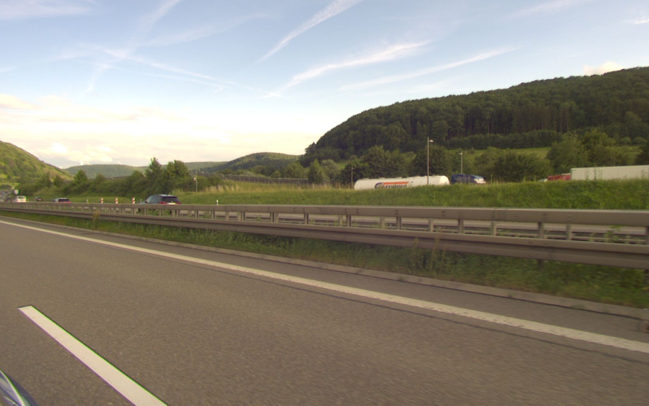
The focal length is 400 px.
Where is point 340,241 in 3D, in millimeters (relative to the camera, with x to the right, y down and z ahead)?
(377, 833, 8968)

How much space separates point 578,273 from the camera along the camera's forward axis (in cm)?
592

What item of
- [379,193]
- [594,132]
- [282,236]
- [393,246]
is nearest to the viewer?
[393,246]

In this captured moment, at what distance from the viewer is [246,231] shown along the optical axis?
1085 centimetres

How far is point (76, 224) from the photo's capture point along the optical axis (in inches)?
815

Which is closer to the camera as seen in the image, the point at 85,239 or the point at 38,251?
the point at 38,251

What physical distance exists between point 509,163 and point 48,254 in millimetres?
62316

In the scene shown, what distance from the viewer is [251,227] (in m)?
10.8

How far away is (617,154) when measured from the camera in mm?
54034

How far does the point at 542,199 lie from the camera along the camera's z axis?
2491 cm

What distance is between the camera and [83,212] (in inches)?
795

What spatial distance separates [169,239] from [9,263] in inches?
176

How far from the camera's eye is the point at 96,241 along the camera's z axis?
14.2 meters

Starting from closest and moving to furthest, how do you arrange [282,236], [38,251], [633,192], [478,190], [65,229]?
1. [282,236]
2. [38,251]
3. [65,229]
4. [633,192]
5. [478,190]

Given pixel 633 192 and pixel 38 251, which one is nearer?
pixel 38 251

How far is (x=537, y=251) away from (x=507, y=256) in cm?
75

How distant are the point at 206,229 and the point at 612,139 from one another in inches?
2570

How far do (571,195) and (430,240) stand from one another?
21446 mm

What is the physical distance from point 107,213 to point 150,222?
5.24 metres

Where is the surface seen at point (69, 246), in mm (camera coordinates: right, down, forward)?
(-7975, 1324, 12718)

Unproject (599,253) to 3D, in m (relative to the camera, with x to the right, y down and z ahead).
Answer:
(3.75, 0.67, 5.39)

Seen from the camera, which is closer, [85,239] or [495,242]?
[495,242]

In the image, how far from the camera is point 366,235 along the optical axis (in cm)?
813
